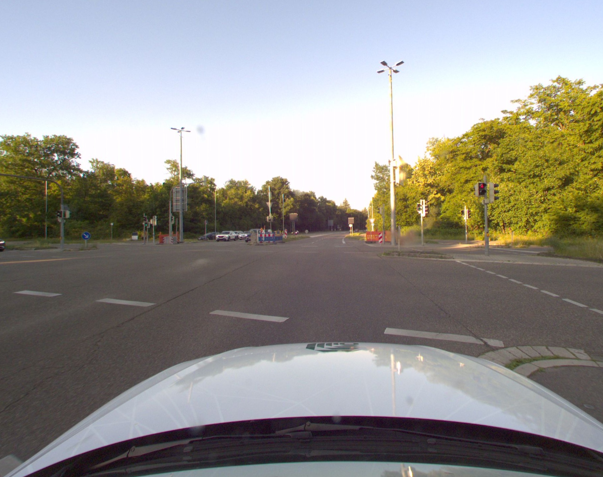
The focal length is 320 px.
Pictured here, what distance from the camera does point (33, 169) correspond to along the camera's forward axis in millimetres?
61057

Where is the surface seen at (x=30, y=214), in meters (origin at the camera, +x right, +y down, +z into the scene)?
(-51.70, -4.81, 66.63)

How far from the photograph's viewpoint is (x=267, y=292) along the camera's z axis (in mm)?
7346

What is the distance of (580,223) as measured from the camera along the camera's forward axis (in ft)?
88.0

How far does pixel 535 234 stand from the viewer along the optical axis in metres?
29.2

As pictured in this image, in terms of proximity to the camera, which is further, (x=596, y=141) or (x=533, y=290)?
(x=596, y=141)

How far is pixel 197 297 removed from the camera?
7285 millimetres

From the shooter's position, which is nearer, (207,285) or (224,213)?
(207,285)

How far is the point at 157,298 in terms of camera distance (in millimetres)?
7273

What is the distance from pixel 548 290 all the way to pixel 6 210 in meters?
77.6

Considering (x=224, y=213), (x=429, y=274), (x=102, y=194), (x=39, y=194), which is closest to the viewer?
(x=429, y=274)

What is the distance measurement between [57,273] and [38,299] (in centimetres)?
546

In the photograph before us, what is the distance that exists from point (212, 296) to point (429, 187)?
2056 inches

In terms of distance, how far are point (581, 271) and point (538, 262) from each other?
214 centimetres

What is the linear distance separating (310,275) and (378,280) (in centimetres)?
207

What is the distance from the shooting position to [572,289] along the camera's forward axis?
650 centimetres

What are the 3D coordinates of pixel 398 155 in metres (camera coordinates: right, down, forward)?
(7.59, -6.29, 23.78)

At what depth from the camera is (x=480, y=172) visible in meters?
35.1

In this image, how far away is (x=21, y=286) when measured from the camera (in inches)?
372

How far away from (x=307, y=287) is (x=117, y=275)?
6995 mm

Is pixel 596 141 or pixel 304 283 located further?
pixel 596 141

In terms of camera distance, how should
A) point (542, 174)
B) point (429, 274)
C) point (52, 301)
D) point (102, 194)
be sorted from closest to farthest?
1. point (52, 301)
2. point (429, 274)
3. point (542, 174)
4. point (102, 194)

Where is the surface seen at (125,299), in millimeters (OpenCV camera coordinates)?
(-3678, 1270, 7281)
